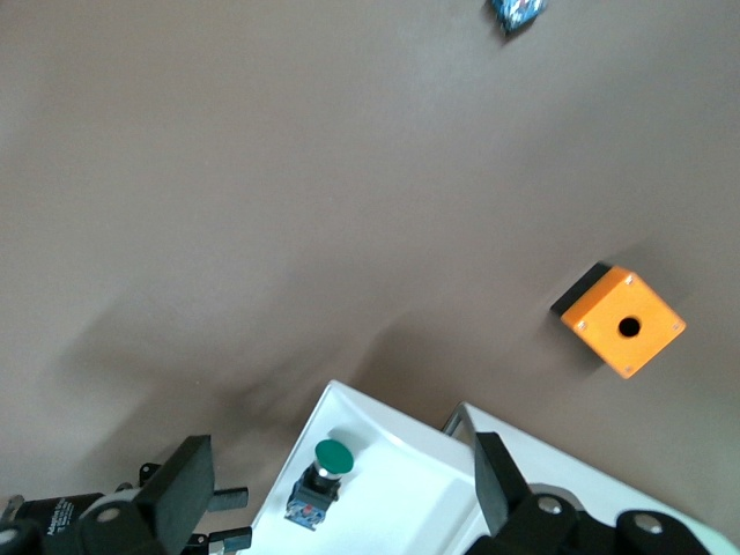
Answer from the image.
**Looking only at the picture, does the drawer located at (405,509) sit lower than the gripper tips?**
Yes.

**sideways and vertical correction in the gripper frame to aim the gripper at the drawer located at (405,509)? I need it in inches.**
Move the gripper 1.8 inches right and 7.6 inches down.

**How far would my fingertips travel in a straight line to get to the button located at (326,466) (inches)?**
Around 9.9 inches, I'd say.

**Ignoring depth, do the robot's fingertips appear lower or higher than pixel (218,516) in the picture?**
In the picture, the robot's fingertips appear higher than pixel (218,516).

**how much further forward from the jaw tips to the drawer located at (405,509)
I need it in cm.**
24.7 centimetres forward.

